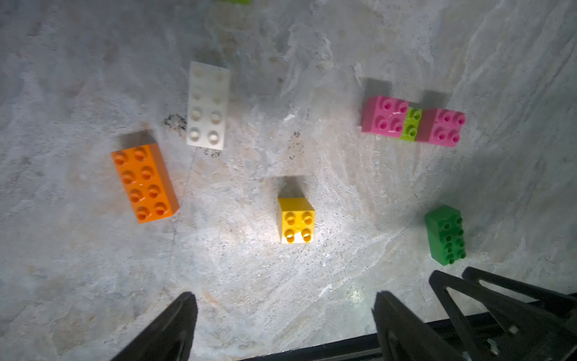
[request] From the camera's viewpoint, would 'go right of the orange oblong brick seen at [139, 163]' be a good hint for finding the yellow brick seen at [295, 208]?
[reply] yes
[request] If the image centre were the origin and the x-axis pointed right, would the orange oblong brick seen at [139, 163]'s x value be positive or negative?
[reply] negative
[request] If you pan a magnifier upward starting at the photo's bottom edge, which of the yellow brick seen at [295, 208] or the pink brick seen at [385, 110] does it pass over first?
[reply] the yellow brick
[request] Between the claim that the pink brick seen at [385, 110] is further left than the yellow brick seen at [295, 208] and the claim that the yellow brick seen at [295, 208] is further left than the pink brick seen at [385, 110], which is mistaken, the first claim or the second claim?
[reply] the first claim
